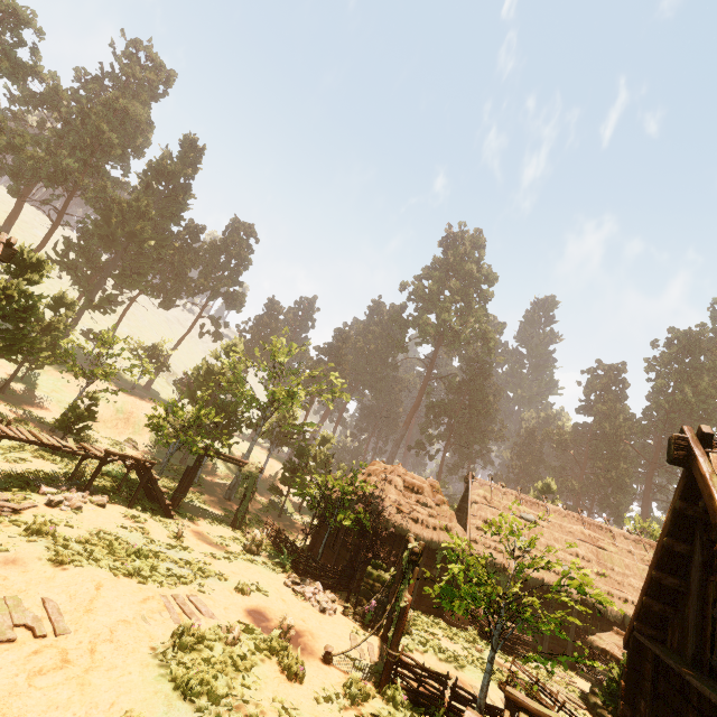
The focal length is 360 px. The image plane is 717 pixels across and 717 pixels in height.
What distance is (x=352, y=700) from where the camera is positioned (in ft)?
28.1

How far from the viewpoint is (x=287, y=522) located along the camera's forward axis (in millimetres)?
30031

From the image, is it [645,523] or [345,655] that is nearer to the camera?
[345,655]

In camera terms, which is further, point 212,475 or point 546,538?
point 212,475

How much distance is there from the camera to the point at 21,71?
35.3 metres

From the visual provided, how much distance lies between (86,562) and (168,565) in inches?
118

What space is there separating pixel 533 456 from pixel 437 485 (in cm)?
4867

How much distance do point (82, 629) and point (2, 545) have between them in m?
4.08

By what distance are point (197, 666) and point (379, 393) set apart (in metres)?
57.3

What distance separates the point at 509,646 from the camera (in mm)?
16594

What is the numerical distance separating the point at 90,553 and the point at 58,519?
2545 millimetres

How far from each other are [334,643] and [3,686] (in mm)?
8279

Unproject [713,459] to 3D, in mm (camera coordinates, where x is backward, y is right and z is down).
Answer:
(-6750, 6676, 1909)

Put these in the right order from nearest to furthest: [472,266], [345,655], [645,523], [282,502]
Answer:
[345,655] → [645,523] → [282,502] → [472,266]

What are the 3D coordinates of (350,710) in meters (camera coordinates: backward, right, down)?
(-8.29, -0.19, 8.15)

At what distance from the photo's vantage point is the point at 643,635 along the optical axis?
343 inches

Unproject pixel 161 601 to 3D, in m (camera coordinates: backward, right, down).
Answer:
(-9.62, -5.28, 6.51)

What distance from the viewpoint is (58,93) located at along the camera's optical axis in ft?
131

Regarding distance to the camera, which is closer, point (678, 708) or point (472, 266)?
point (678, 708)

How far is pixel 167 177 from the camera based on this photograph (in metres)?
46.3

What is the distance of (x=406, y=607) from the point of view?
10047 mm

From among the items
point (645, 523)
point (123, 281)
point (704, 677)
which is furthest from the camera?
point (123, 281)

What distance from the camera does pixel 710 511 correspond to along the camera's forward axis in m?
5.91
